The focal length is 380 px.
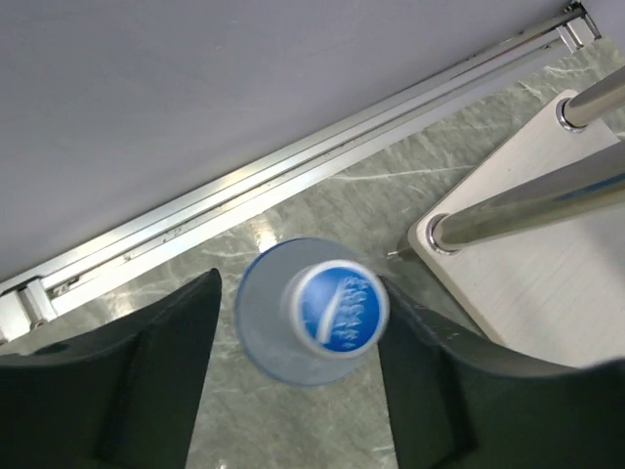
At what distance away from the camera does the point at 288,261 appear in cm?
14.3

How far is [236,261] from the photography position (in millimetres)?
311

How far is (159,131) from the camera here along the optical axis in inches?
8.78

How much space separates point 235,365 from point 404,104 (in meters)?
0.289

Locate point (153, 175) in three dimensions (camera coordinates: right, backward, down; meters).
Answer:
(-0.112, -0.272, -0.044)

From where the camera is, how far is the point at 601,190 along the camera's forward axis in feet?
0.481

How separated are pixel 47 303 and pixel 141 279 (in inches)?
2.97

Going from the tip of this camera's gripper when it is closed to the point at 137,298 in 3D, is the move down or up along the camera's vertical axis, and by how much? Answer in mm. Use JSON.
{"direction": "down", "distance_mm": 30}

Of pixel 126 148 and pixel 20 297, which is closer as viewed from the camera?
pixel 126 148

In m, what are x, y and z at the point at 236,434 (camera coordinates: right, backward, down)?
(-0.057, -0.289, 0.150)

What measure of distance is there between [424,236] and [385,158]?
0.347 feet

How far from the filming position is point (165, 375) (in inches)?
3.75

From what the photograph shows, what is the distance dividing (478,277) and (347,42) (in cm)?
18.4

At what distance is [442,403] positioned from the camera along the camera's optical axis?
68 mm

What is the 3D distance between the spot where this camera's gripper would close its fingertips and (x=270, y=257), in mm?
14

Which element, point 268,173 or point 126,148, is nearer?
point 126,148

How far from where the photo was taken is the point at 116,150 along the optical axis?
218mm

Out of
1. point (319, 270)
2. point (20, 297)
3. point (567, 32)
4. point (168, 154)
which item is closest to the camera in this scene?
point (319, 270)

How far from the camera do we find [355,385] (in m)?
0.310

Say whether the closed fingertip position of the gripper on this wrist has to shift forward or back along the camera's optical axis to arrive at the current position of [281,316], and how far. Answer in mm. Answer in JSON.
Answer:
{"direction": "back", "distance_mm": 27}

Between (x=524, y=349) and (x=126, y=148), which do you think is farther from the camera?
(x=524, y=349)

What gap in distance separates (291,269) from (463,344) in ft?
0.228

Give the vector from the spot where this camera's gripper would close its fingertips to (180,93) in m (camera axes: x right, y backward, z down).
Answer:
(-0.063, -0.050, -0.093)

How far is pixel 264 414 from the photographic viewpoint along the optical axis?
11.61 inches

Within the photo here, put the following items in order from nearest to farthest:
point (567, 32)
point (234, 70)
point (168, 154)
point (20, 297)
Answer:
1. point (234, 70)
2. point (168, 154)
3. point (20, 297)
4. point (567, 32)

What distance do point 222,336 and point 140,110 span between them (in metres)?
0.178

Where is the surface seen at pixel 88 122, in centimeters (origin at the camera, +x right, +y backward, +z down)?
(-10.7, -18.2, -5.5)
